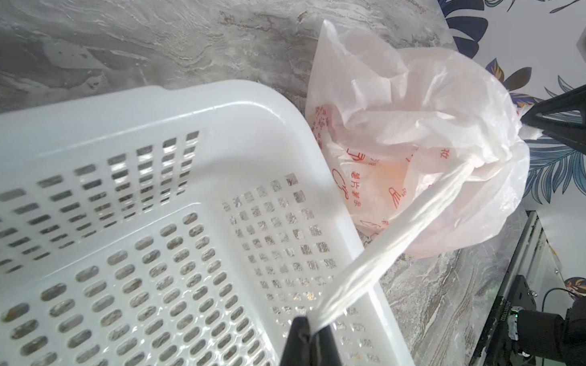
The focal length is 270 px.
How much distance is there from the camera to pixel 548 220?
1.921 ft

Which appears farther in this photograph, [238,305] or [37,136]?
[238,305]

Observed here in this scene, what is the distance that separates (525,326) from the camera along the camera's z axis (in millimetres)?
397

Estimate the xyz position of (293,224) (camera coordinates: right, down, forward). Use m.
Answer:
(0.001, 0.024, 0.168)

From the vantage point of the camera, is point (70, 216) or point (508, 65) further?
point (508, 65)

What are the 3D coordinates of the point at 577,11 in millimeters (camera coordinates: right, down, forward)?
(506, -285, 438)

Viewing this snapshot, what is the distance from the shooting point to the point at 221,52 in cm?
26.2

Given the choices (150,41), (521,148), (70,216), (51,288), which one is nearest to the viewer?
(70,216)

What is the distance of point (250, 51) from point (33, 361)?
0.874 ft

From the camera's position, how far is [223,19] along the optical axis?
0.270 metres

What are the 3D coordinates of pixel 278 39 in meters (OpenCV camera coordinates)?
(-0.015, -0.148, 0.300)

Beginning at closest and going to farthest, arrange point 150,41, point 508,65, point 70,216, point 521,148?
point 70,216, point 521,148, point 150,41, point 508,65

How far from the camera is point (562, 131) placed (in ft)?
0.941

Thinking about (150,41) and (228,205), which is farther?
(150,41)

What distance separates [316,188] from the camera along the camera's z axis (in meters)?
0.149

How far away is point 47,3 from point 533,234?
0.831 m

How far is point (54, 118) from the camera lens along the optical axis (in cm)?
9.2

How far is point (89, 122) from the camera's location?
0.320 feet

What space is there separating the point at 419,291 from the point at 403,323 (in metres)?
0.048

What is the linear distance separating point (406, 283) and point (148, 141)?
1.062 feet

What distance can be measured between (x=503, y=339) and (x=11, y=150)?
1.864 ft

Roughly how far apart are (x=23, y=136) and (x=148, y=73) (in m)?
0.158

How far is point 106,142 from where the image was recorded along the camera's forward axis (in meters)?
0.103
